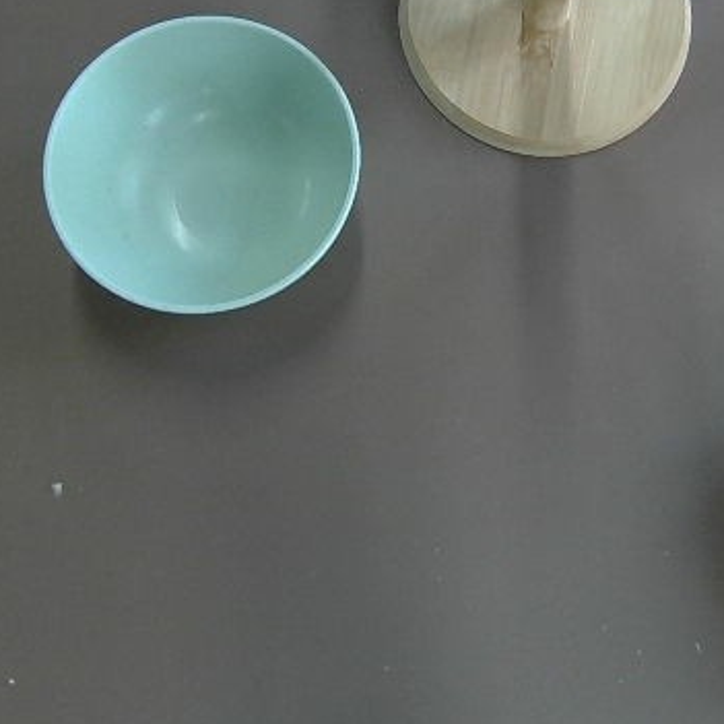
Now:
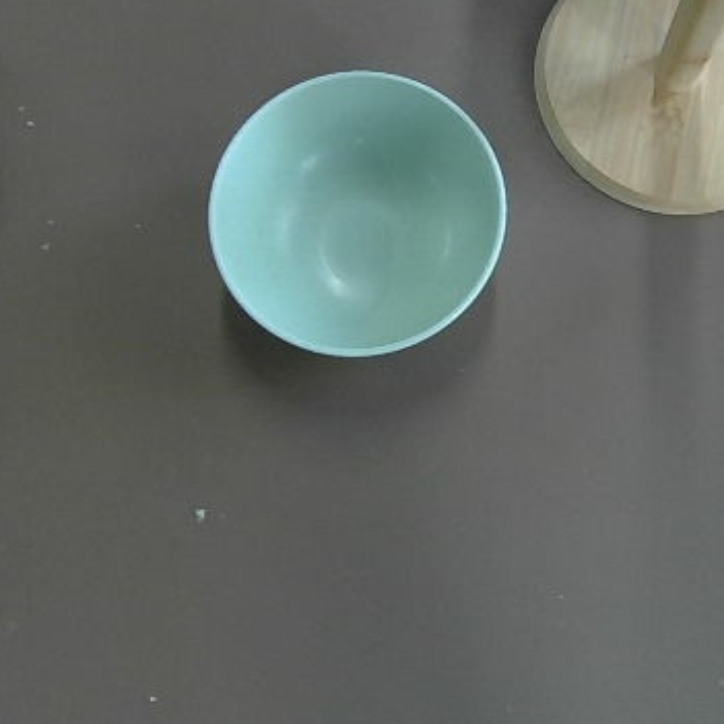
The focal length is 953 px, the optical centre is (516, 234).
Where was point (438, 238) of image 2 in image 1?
[297, 189]
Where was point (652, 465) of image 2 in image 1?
[530, 411]
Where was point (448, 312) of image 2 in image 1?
[302, 262]
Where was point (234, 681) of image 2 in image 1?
[98, 658]
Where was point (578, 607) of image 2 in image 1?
[457, 560]
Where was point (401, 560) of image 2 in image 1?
[271, 522]
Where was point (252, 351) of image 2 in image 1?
[107, 316]
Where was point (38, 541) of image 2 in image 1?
out of view
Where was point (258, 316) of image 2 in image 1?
[100, 277]
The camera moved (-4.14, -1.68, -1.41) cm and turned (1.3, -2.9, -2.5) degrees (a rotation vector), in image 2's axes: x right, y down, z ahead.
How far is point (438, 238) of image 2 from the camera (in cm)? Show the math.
Match in image 1: (297, 189)
Lens distortion: small
Corrected for the turn = (297, 189) rotated by (-1.3, 2.9, 2.5) degrees = (349, 203)
Disparity in x = 349 - 438 = -89 px
Pixels from centre = 349 - 516 = -167 px
Depth = (focal length · move right - pixels from centre · move ahead) / disparity = (953 · (-4.14) - (-167) · (-1.41)) / (-89) = (-3945.42 - 235.47) / (-89) = -4180.89 / (-89) = 47.0 cm
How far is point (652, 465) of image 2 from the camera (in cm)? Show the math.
Match in image 1: (530, 411)
Lens distortion: small
Corrected for the turn = (530, 411) rotated by (-1.3, 2.9, 2.5) degrees = (570, 435)
Disparity in x = 570 - 652 = -82 px
Pixels from centre = 570 - 516 = 54 px
Depth = (focal length · move right - pixels from centre · move ahead) / disparity = (953 · (-4.14) - 54 · (-1.41)) / (-82) = (-3945.42 - (-76.14)) / (-82) = -3869.28 / (-82) = 47.2 cm
